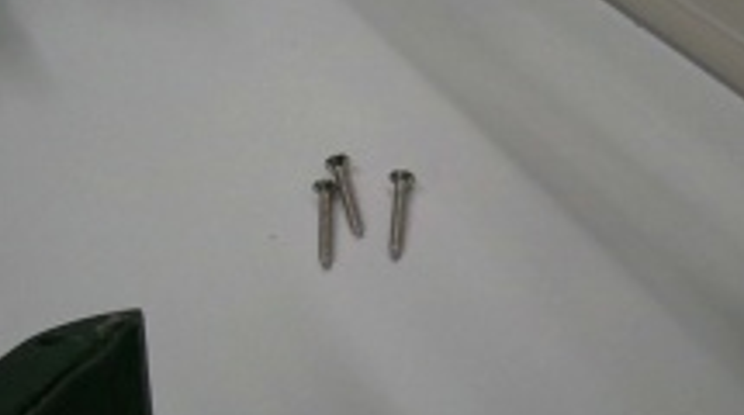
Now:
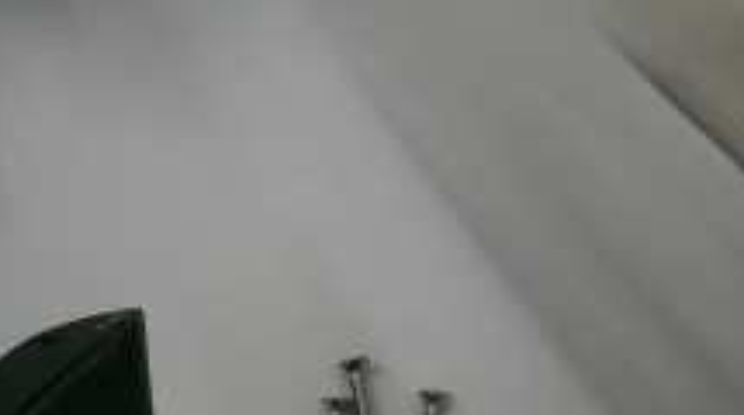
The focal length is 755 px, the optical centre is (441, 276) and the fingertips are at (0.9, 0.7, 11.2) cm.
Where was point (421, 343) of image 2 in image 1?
[389, 143]
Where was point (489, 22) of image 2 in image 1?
out of view
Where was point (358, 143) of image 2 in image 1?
[332, 22]
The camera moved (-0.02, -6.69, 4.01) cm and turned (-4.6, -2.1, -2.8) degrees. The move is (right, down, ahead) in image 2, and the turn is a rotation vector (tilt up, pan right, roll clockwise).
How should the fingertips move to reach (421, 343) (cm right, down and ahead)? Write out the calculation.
In image 1: (389, 143)
Lens distortion: small
With the camera's turn undone = (389, 143) rotated by (4.6, 2.1, 2.8) degrees = (424, 78)
Shift in y = 78 - 343 = -265 px
Pixels from centre = 78 - 276 = -198 px
Depth = (focal length * move down - pixels from centre * move ahead) / shift = (755 * (-6.69) - (-198) * 4.01) / (-265) = (-5050.95 - (-793.98)) / (-265) = -4256.97 / (-265) = 16.1 cm
Right of the camera = (x - centre x) * depth / focal length = (421 - 441) * 16.1 / 755 = -0.4 cm
Down from the camera = (y - centre y) * depth / focal length = (343 - 276) * 16.1 / 755 = 1.4 cm
Offset = (right, down, depth) - fingertips = (-0.4, 1.4, 16.1) - (0.9, 0.7, 11.2) = (-1.3, 0.7, 4.9) cm
Between the fingers? no
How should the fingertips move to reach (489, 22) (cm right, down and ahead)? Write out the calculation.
In image 1: out of view, so can't triangulate
Estimated depth: about 20.9 cm
Right of the camera = (x - centre x) * depth / focal length = (489 - 441) * 20.9 / 755 = 1.3 cm
Down from the camera = (y - centre y) * depth / focal length = (22 - 276) * 20.9 / 755 = -7.0 cm
Offset = (right, down, depth) - fingertips = (1.3, -7.0, 20.9) - (0.9, 0.7, 11.2) = (0.4, -7.7, 9.7) cm
Between the fingers? no
